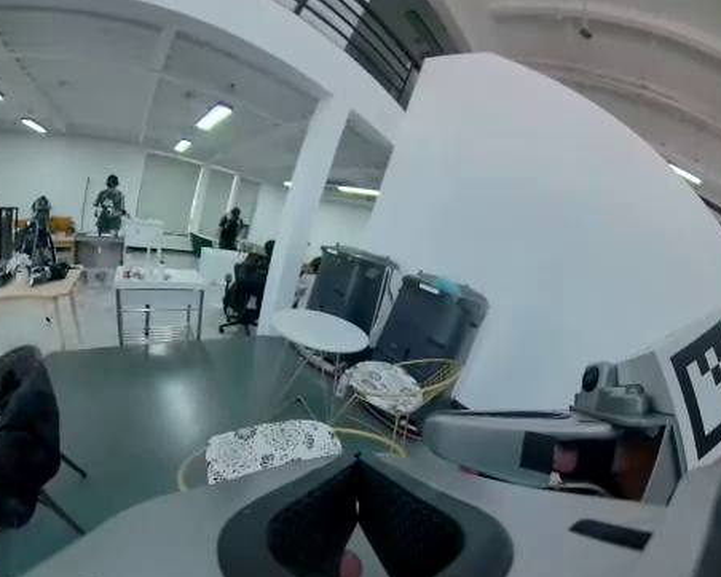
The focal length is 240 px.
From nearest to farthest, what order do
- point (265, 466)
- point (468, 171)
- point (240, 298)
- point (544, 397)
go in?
point (265, 466) → point (544, 397) → point (468, 171) → point (240, 298)

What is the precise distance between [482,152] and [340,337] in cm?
216.6

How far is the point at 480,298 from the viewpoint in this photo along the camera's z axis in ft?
4.942

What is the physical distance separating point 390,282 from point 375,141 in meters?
1.853

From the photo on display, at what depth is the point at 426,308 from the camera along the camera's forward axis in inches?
58.93

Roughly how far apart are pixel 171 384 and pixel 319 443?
4.109 feet

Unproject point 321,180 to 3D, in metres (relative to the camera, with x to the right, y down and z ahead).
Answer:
(-0.360, -1.018, 2.216)

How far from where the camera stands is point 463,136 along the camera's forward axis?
7.129 ft

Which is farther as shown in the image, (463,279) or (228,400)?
(463,279)

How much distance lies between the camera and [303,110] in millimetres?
2838

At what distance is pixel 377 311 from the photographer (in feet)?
6.978

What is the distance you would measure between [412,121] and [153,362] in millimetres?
3428

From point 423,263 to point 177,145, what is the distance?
5453 mm

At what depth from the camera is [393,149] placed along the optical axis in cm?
283.3

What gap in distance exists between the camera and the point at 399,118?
2635 mm

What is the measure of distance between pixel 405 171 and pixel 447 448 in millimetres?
2840

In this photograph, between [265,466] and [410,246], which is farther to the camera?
[410,246]

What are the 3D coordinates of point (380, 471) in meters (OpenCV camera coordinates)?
(0.008, 0.070, 0.076)

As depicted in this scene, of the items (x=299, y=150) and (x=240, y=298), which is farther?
(x=299, y=150)

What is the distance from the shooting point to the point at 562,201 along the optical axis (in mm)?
1607

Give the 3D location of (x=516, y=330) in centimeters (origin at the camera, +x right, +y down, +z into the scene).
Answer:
(127.4, 30.9, 175.4)

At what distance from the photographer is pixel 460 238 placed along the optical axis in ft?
6.980

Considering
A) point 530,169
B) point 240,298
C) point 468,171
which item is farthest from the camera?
point 240,298
